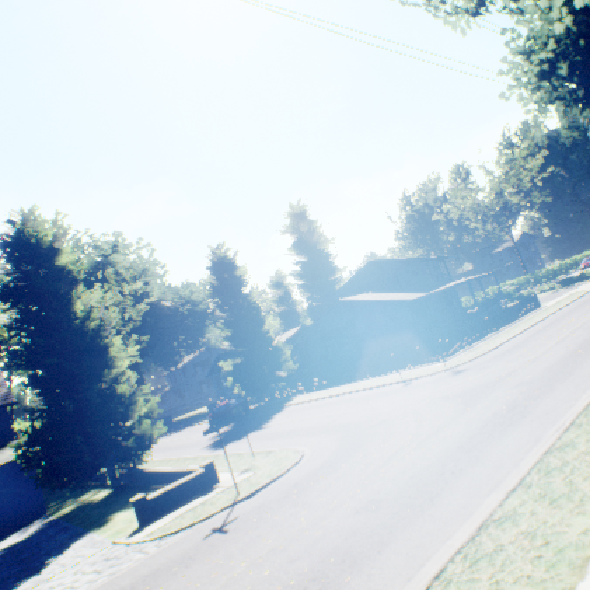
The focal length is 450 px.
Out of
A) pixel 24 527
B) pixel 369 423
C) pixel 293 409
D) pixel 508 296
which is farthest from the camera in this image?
pixel 508 296

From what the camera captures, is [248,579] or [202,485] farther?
[202,485]

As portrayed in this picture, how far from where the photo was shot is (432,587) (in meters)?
6.08

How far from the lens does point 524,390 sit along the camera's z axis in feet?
45.4

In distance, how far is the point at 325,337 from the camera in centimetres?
4132

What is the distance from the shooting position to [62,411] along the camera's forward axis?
24.3 m

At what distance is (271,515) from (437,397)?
8.73 meters

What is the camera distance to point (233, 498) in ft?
48.3

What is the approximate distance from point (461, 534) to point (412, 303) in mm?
33468

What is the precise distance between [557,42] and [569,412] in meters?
13.4

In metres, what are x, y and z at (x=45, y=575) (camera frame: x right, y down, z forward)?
(-7.39, 8.48, 15.02)

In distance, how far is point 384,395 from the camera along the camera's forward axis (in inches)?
901

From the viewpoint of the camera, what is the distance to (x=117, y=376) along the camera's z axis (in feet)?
86.8

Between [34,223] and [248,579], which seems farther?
[34,223]

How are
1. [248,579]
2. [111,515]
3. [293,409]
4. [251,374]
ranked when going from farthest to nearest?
1. [251,374]
2. [293,409]
3. [111,515]
4. [248,579]

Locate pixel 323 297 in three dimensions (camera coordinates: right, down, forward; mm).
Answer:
(4711, 358, 68473)

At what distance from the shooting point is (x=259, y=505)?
13.2 meters

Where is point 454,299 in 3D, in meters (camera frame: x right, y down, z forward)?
(19.47, 0.48, 51.98)

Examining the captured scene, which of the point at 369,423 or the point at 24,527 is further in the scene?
the point at 24,527

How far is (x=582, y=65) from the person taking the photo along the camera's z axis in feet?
44.1

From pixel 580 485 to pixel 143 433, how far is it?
74.5 ft

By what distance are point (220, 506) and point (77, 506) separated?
15302 millimetres

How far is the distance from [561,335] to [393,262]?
27.7 m
